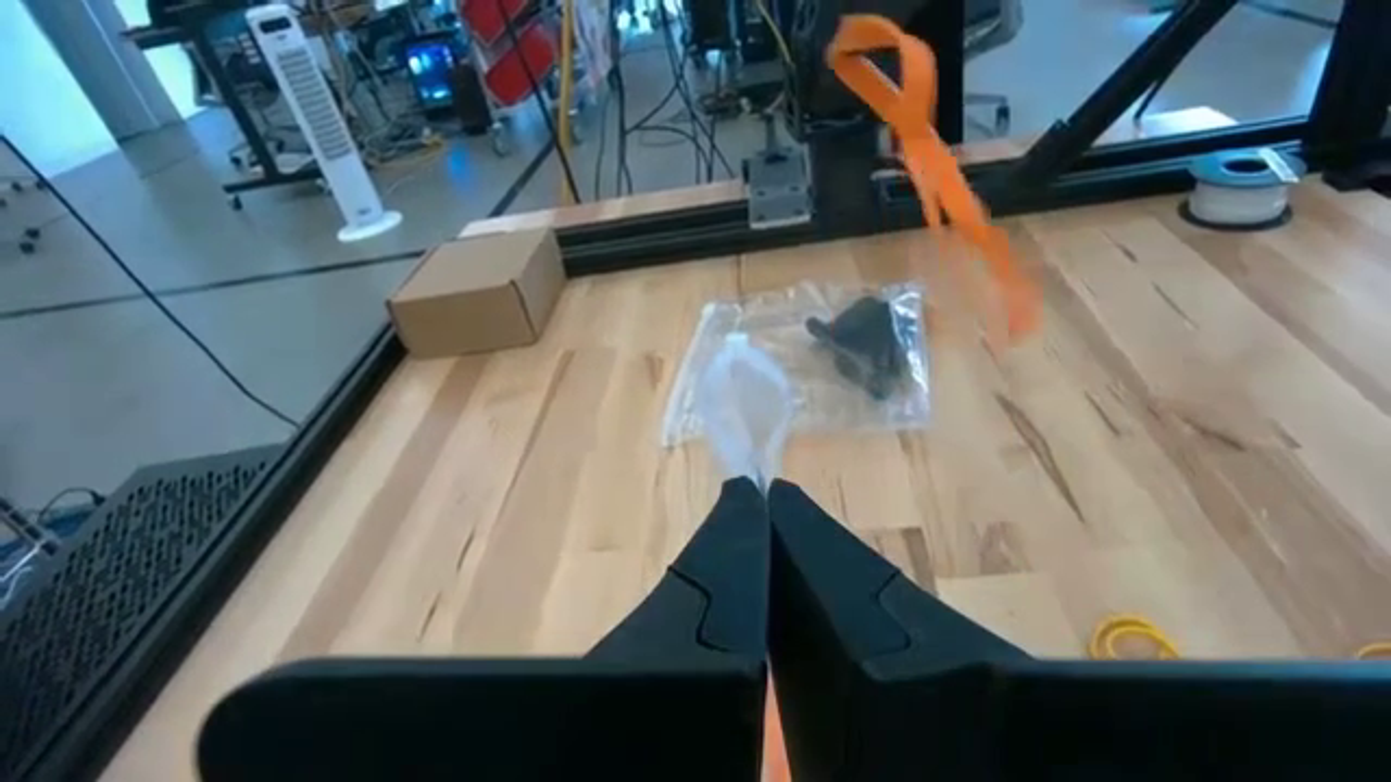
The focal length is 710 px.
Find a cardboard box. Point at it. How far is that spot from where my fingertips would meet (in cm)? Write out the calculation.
Where the fingertips would meet: pixel (766, 520), depth ≈ 11.0 cm
Cardboard box: pixel (470, 305), depth ≈ 51.8 cm
Forward = object depth - fingertip depth = 51.8 - 11.0 = 40.8 cm
Right of the fingertips ≈ -18.0 cm
Down from the fingertips ≈ -8.7 cm
Straight-line distance = √(forward² + right² + down²) = √(40.8² + (-18.0)² + (-8.7)²) = 45.4 cm
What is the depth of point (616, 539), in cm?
35.4
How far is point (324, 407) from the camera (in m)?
0.477
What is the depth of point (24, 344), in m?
2.815
